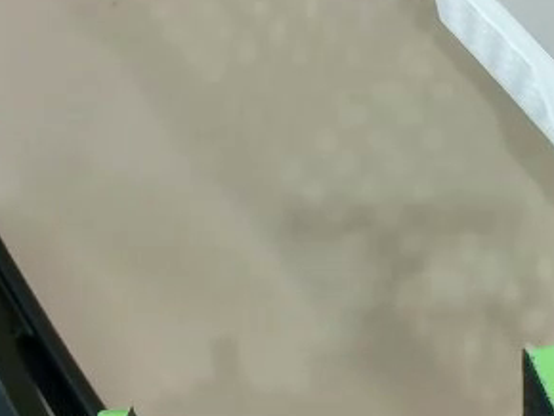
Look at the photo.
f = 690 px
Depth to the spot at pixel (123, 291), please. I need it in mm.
Around 245 mm.

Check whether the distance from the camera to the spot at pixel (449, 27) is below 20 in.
Yes

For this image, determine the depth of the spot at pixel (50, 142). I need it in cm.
Looks like 25 cm.

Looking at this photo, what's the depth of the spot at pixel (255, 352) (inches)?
About 9 in.

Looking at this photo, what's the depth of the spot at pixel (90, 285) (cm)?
25 cm, roughly.

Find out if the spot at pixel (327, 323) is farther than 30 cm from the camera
No

